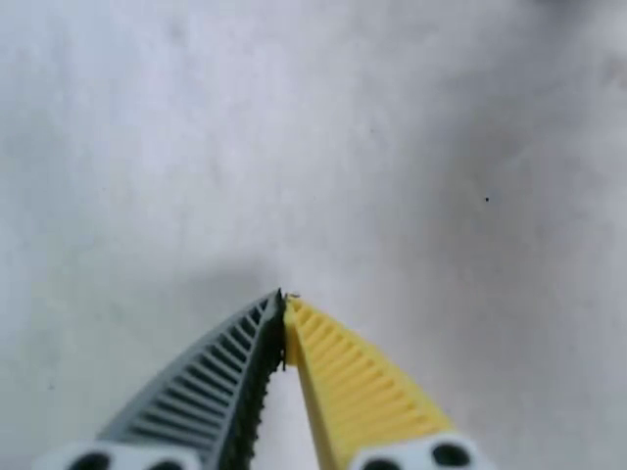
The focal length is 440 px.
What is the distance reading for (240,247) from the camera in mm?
146

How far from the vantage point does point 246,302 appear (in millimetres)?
144

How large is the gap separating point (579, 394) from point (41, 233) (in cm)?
18.0

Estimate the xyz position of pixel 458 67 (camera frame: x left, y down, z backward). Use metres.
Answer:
(-0.049, -0.057, -0.150)

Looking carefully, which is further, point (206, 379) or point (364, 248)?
point (364, 248)

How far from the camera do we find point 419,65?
151 millimetres

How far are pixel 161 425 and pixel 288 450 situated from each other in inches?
2.66

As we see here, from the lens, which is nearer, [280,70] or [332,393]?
[332,393]

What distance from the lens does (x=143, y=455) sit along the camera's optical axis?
7.1cm

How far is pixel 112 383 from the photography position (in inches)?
5.58

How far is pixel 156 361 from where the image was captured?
5.60 inches

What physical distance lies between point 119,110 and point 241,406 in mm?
115

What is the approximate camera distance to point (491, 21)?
15.2 cm

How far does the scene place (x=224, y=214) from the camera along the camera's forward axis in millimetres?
148

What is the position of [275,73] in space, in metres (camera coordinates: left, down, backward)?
(0.014, -0.056, -0.153)

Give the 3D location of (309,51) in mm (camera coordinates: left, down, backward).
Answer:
(2, -64, -154)

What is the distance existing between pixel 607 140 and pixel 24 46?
0.671ft

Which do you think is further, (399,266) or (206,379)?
(399,266)

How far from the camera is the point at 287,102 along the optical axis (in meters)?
0.152

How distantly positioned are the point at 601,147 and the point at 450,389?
92 mm
